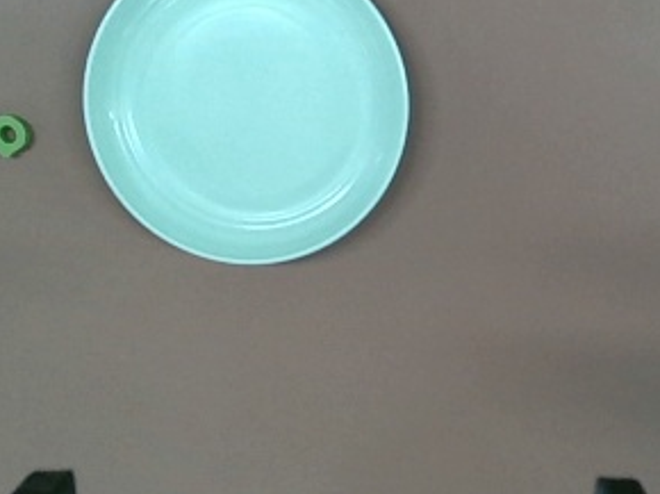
How much distance separates the camera from the point at (283, 351)? roughly 60.8 cm
Assess if the point at (324, 399) is at a larger distance from the camera than the point at (629, 490). (yes/no) yes
The point at (579, 367) from the point at (283, 351), distance? roughly 20.0 cm
